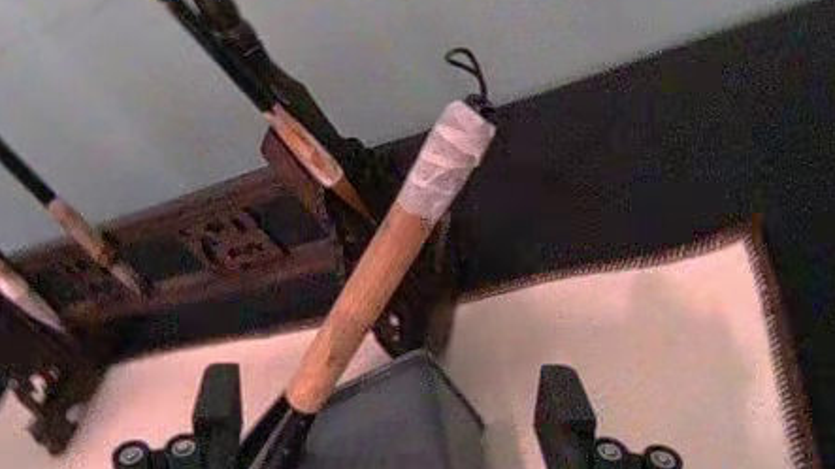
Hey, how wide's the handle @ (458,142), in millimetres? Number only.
13

